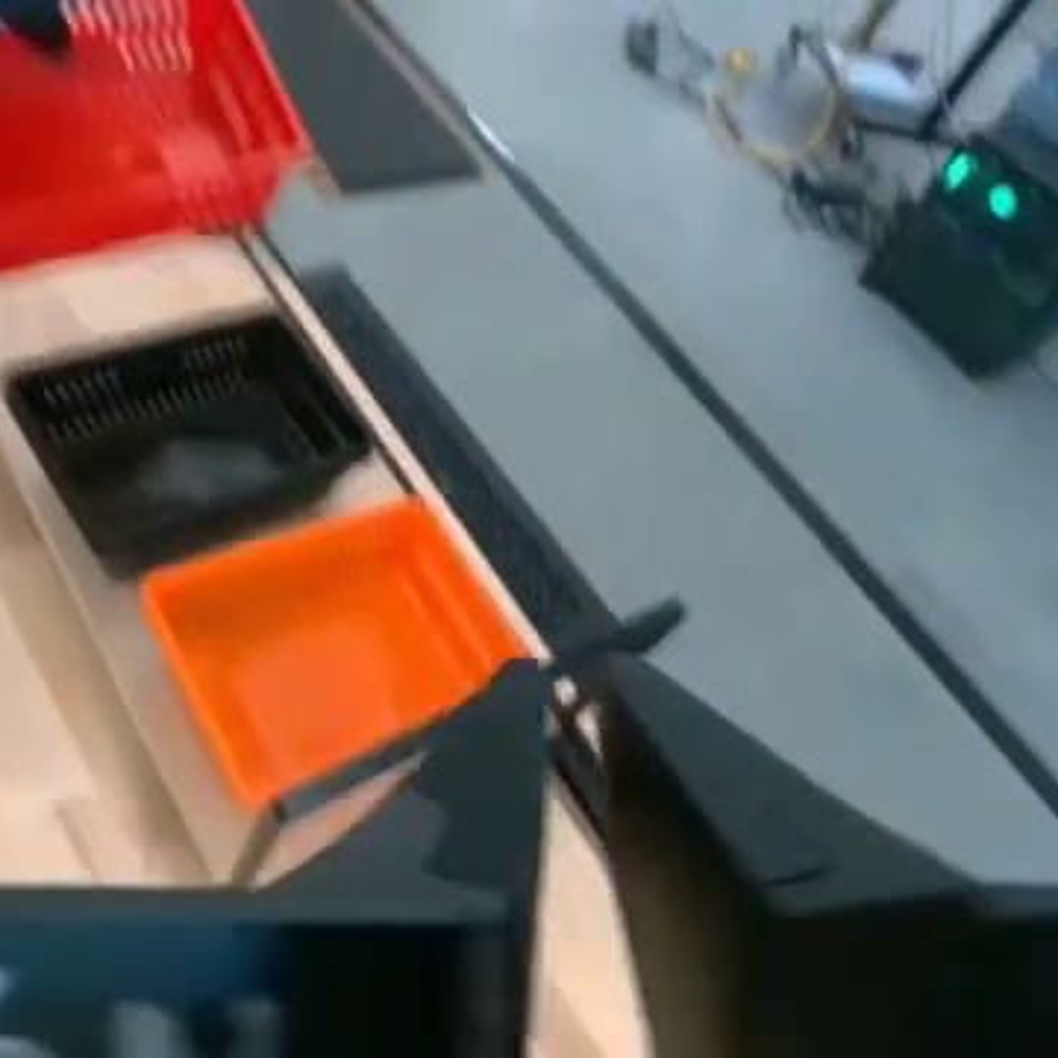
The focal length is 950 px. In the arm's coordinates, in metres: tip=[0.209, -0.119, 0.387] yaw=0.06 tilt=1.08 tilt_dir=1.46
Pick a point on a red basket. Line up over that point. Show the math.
Red basket: pixel (92, 148)
Spot straight below the gripper: below the image
Offset right in the image ≈ -0.148 m
Offset up in the image ≈ 0.362 m
Image right, in the arm's axes = (cos(yaw), sin(yaw)) = (cos(0.06), sin(0.06)) = (0.998, 0.060)
Image up, in the arm's axes = (-sin(yaw), cos(yaw)) = (-0.060, 0.998)
Move = offset right × image right + offset up × image up = -0.148 × (0.998, 0.060) + 0.362 × (-0.060, 0.998) = (-0.169, 0.352) m
Goal = tip + move = (0.209, -0.119) + (-0.169, 0.352) = (0.040, 0.233) m
Length of the move = √((-0.169)² + 0.352²) = 0.390 m
Already lined up (within 0.02 m)? 0.390 ≥ 0.02, so no
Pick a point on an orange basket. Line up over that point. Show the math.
Orange basket: pixel (333, 633)
Spot straight below the gripper: below the image
Offset right in the image ≈ 0.007 m
Offset up in the image ≈ 0.222 m
Image right, in the arm's axes = (cos(yaw), sin(yaw)) = (cos(0.06), sin(0.06)) = (0.998, 0.060)
Image up, in the arm's axes = (-sin(yaw), cos(yaw)) = (-0.060, 0.998)
Move = offset right × image right + offset up × image up = 0.007 × (0.998, 0.060) + 0.222 × (-0.060, 0.998) = (-0.006, 0.222) m
Goal = tip + move = (0.209, -0.119) + (-0.006, 0.222) = (0.203, 0.103) m
Length of the move = √((-0.006)² + 0.222²) = 0.222 m
Already lined up (within 0.02 m)? 0.222 ≥ 0.02, so no
